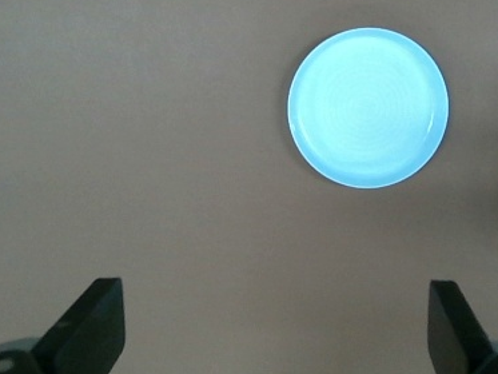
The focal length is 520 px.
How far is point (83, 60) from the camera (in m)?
0.608
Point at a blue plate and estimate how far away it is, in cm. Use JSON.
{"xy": [367, 106], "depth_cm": 61.3}
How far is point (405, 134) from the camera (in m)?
0.615
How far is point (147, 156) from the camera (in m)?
0.618
